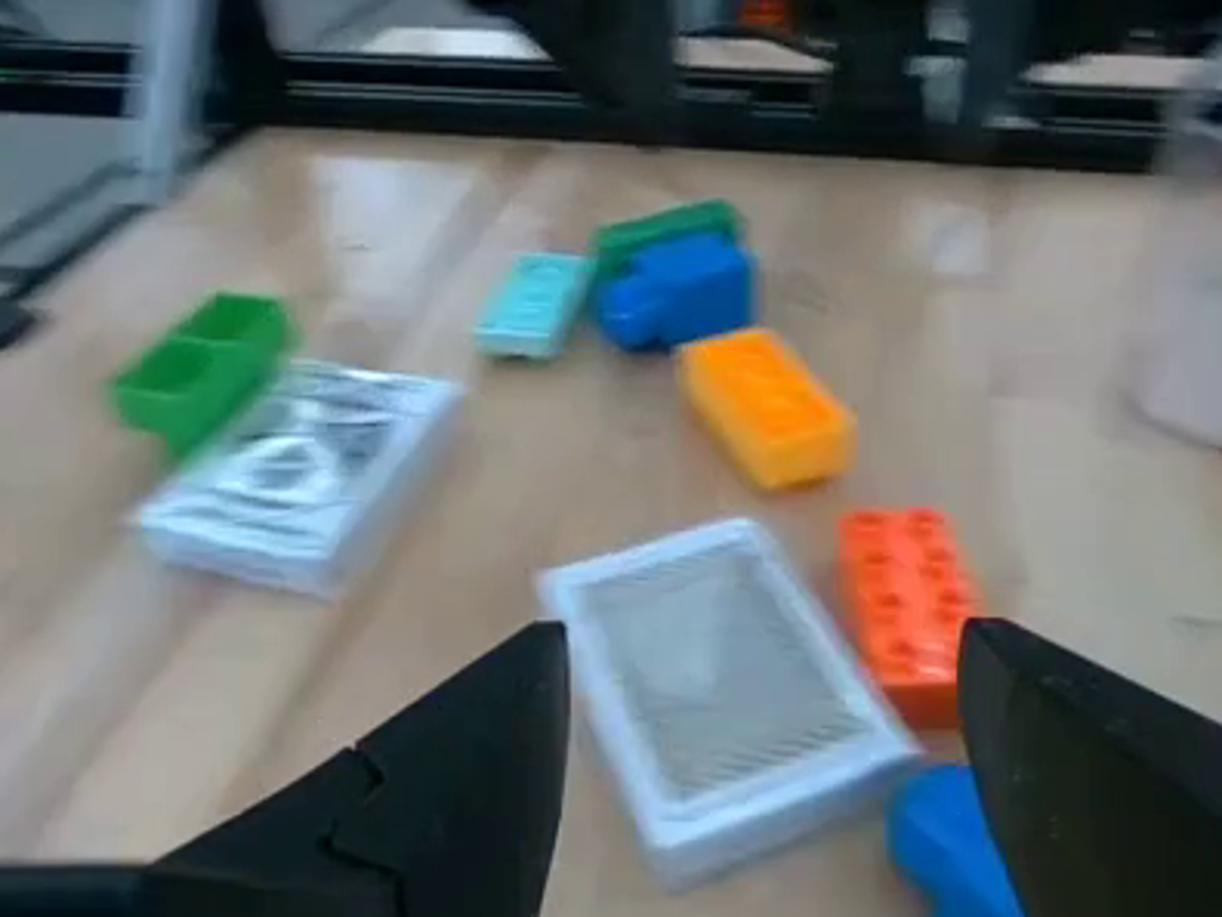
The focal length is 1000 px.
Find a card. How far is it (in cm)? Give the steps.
Pixel: (723, 683)
Edges: (592, 742), (834, 632)
Apparent size = sqrt((834 - 592)**2 + (742 - 632)**2) = 266 px
Actual size ~ 6.8 cm
Depth = focal length * actual size / apparent size = 1000 * 6.8 / 266 = 25.6 cm
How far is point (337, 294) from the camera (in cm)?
43.9
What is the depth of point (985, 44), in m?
0.182
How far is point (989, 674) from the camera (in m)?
0.096
